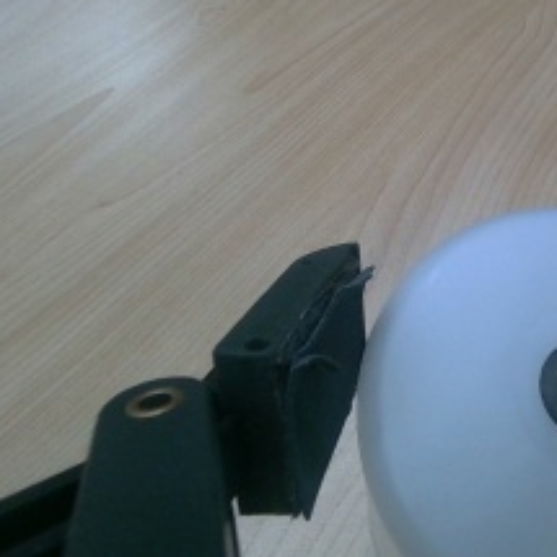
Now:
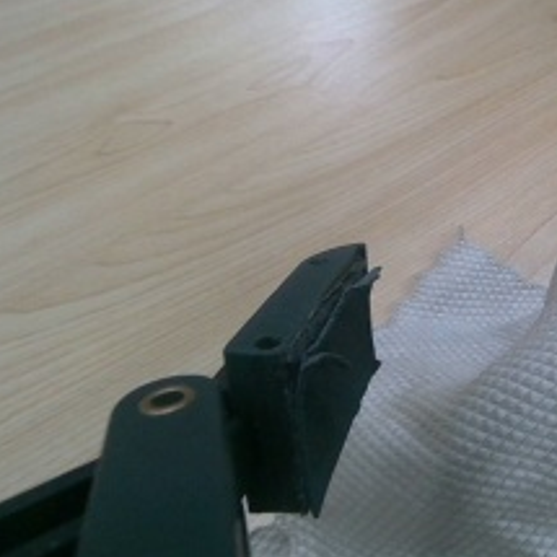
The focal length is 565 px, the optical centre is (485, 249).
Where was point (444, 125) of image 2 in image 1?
[110, 267]
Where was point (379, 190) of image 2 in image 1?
[24, 382]
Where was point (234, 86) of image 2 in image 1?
out of view
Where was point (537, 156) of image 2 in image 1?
[230, 277]
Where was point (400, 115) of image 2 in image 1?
[51, 268]
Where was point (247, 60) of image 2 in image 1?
out of view
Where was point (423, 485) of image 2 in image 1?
out of view
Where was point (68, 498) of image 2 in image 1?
on the gripper
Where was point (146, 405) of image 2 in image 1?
on the gripper
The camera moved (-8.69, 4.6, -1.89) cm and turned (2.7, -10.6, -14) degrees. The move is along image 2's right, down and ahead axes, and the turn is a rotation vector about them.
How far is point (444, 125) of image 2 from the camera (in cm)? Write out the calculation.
In image 1: (110, 267)
Lens distortion: small
With the camera's turn undone = (110, 267) rotated by (-2.7, 10.6, 14) degrees = (248, 220)
Parallax in x = 248 - 444 = -196 px
Pixels from centre = 248 - 485 = -237 px
Depth = (focal length × move right - pixels from centre × move ahead) / parallax = (565 × (-8.69) - (-237) × (-1.89)) / (-196) = (-4909.85 - 447.93) / (-196) = -5357.78 / (-196) = 27.3 cm
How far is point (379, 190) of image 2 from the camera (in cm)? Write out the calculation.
In image 1: (24, 382)
Lens distortion: small
With the camera's turn undone = (24, 382) rotated by (-2.7, 10.6, 14) degrees = (155, 301)
Parallax in x = 155 - 379 = -224 px
Pixels from centre = 155 - 485 = -330 px
Depth = (focal length × move right - pixels from centre × move ahead) / parallax = (565 × (-8.69) - (-330) × (-1.89)) / (-224) = (-4909.85 - 623.7) / (-224) = -5533.55 / (-224) = 24.7 cm
